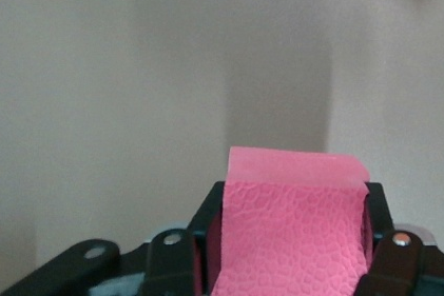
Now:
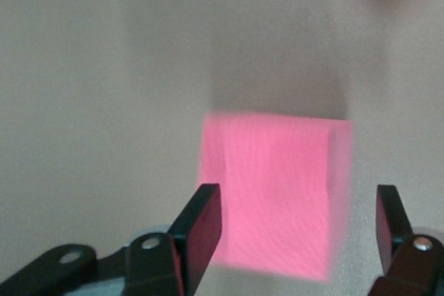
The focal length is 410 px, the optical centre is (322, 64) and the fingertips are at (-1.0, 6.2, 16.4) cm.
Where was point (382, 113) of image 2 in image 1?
[404, 90]
